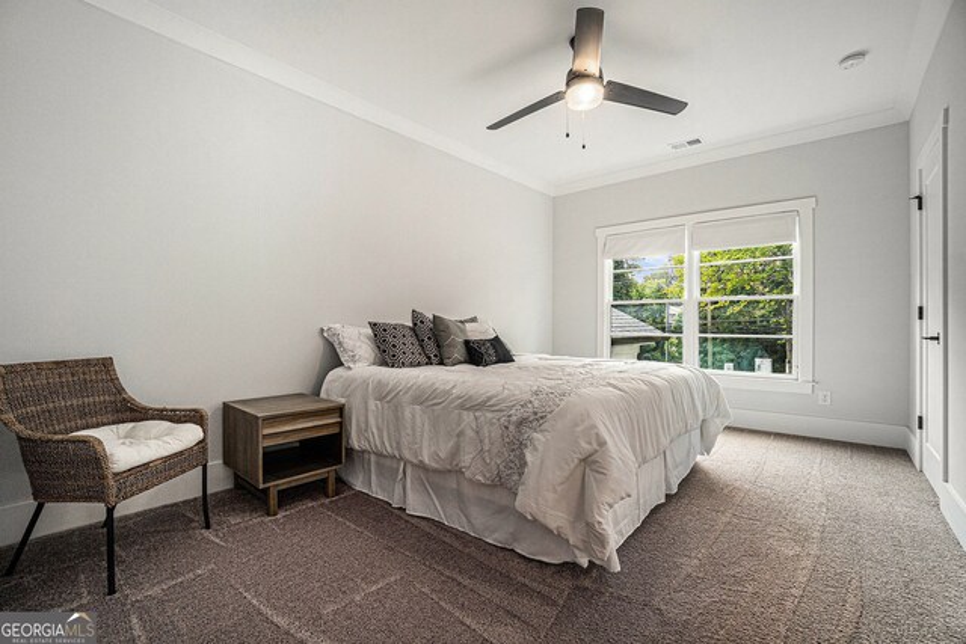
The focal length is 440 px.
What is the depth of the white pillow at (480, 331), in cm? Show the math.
Edges: (466, 332), (495, 329)
Actual span ≈ 24.7 cm
Apparent span = √((495 - 466)² + (332 - 329)²) = 29 px
Distance from the camera = focal length × actual span / apparent span = 440 × 24.7 / 29 = 374.8 cm
